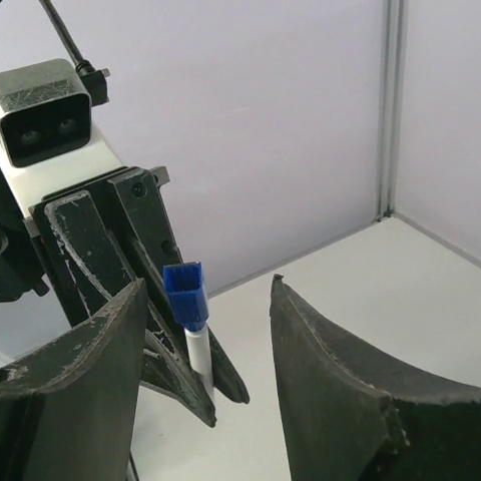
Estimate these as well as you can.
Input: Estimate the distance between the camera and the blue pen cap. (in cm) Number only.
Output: 15.0
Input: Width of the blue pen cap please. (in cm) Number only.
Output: 1.3
